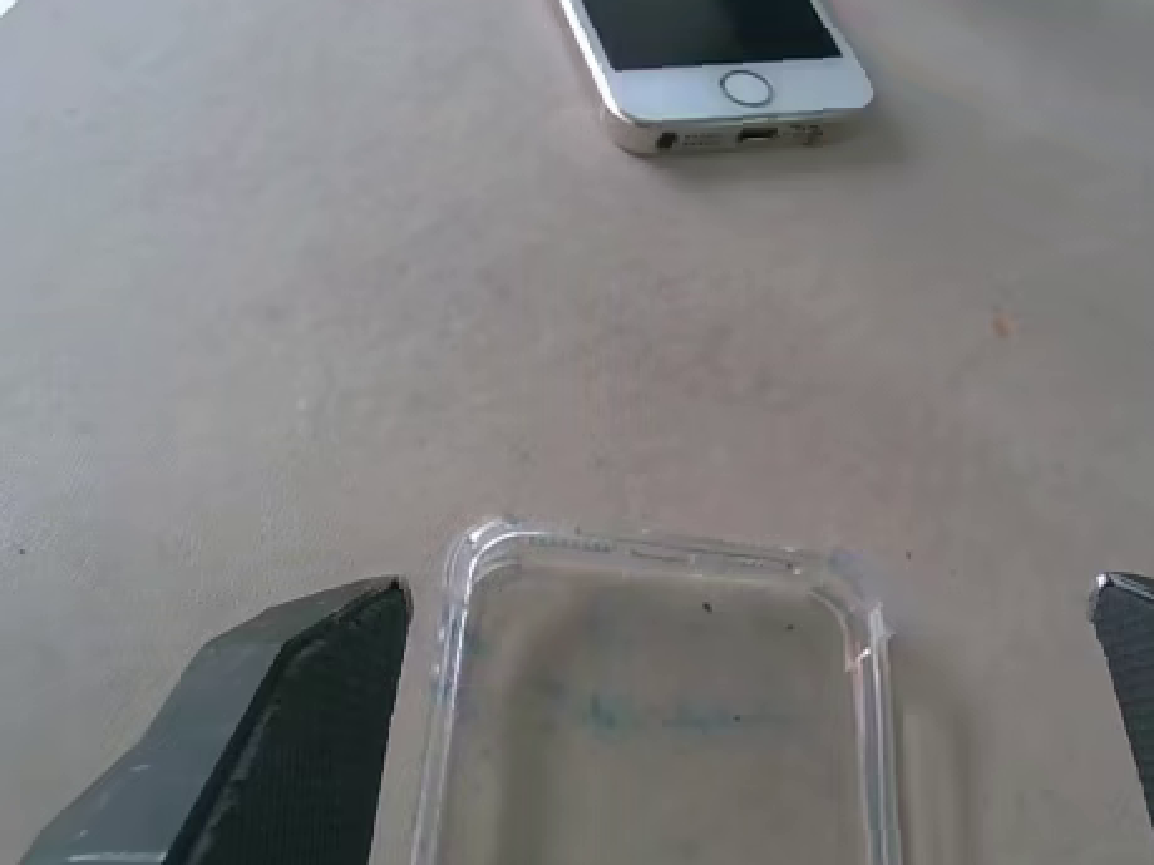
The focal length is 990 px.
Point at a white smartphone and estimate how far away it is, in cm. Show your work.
Position in the image: (716, 48)
Edge pixels: (580, 51), (851, 51)
Span in pixels = 851 - 580 = 271 px
Physical span ≈ 5.6 cm
Distance from the camera = focal length · physical span / span in pixels = 990 · 5.6 / 271 = 20.5 cm
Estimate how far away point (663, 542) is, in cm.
14.4
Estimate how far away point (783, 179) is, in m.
0.188
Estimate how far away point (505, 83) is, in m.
0.190
